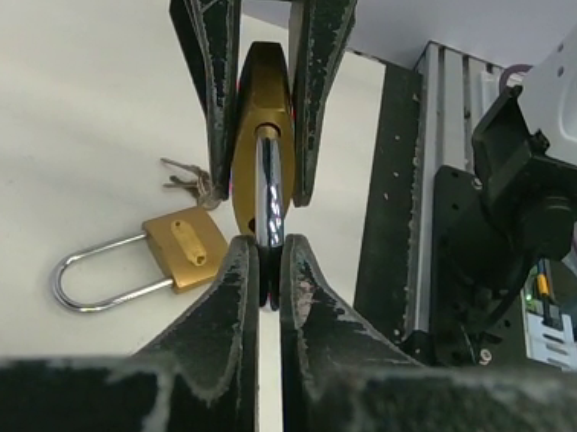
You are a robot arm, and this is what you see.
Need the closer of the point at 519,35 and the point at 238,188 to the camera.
the point at 238,188
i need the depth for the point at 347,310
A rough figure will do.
10 centimetres
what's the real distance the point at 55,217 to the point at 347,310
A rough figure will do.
34 centimetres
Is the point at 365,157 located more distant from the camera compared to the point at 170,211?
yes
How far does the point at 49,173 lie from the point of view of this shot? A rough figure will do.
42 centimetres
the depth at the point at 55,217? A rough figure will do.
40 centimetres
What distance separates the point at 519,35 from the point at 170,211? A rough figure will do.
45 centimetres
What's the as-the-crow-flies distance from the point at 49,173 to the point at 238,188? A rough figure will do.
30 centimetres
